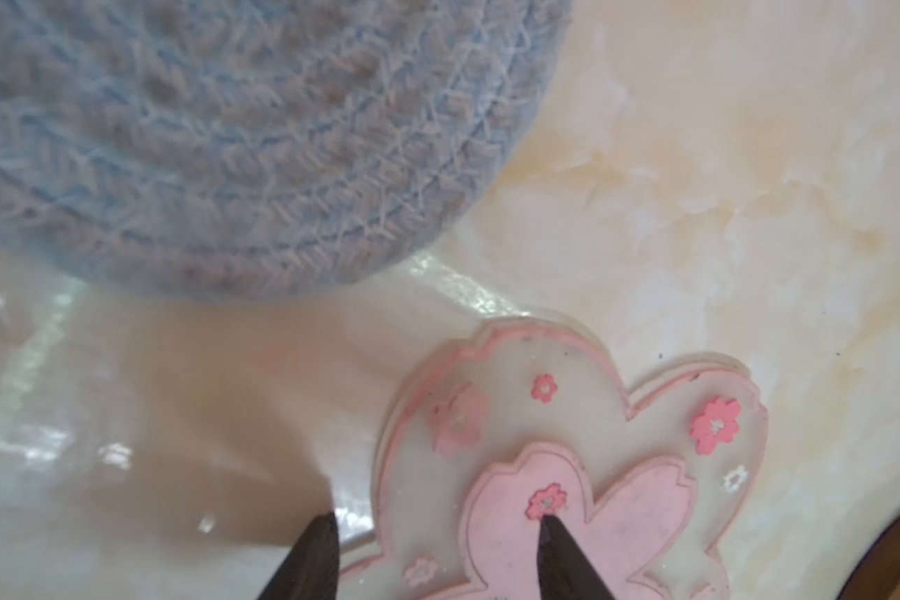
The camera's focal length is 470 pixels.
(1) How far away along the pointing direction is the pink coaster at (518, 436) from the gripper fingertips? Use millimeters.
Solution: ~19 mm
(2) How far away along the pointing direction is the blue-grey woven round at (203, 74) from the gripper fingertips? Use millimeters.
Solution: ~9 mm
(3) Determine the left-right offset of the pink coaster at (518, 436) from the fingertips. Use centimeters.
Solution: 1.9 cm to the right
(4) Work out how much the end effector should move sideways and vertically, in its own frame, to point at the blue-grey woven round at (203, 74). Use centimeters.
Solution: 3.3 cm to the left / 8.1 cm up
